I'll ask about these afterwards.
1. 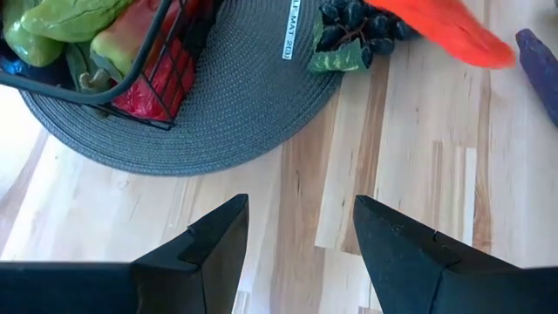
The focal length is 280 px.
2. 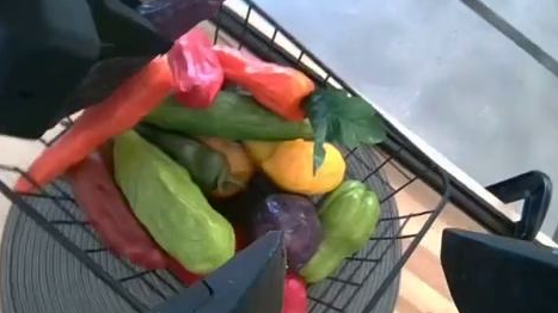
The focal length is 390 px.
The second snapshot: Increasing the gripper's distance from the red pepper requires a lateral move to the right.
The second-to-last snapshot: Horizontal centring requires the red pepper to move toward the right.
